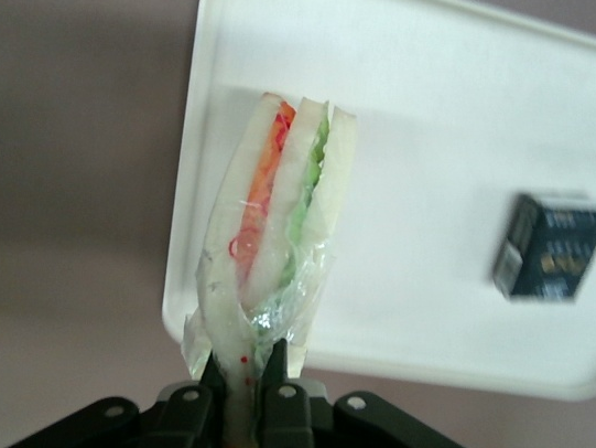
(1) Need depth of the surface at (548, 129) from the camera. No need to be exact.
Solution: 27 centimetres
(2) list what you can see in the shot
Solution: wrapped sandwich, small dark box, tray, gripper
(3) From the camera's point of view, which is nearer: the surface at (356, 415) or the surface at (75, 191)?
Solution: the surface at (356, 415)
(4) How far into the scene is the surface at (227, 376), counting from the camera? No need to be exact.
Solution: 14 centimetres
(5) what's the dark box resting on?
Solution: It's resting on a shallow tray with a raised rim.
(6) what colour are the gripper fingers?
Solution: The gripper fingers are black.
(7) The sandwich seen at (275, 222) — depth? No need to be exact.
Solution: 16 centimetres
